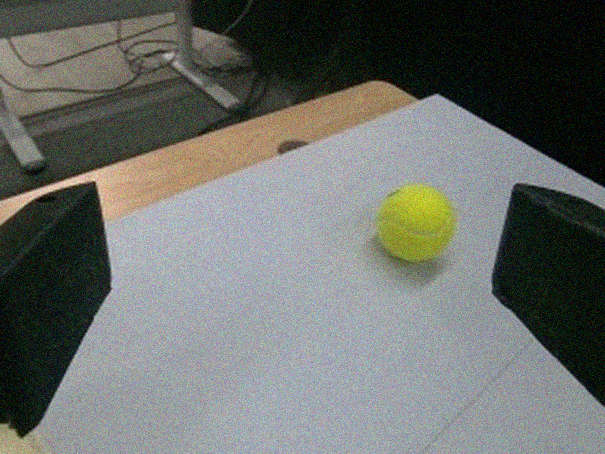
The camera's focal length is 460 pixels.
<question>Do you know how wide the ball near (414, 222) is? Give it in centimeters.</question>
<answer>6.2</answer>
